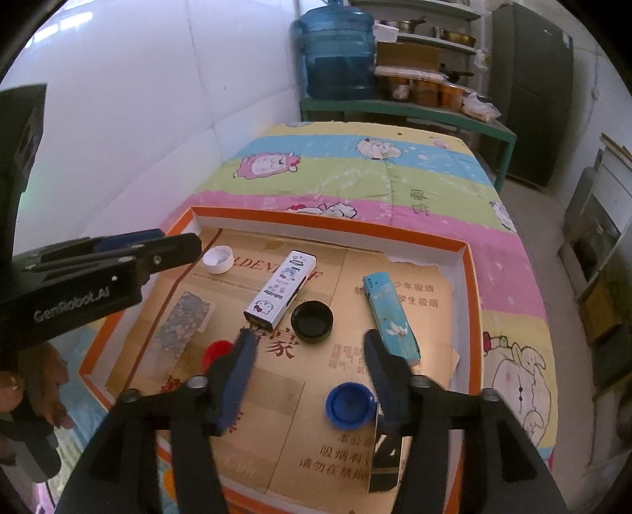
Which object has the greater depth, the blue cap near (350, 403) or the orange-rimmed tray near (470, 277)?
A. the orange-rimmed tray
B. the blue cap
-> A
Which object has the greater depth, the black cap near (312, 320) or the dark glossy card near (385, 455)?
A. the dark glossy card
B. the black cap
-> B
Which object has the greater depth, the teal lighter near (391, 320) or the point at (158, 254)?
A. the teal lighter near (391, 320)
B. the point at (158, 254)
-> A
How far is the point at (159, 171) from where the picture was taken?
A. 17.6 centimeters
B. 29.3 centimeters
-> B
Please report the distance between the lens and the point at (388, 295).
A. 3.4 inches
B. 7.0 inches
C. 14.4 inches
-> B
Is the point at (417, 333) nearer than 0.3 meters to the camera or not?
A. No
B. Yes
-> B
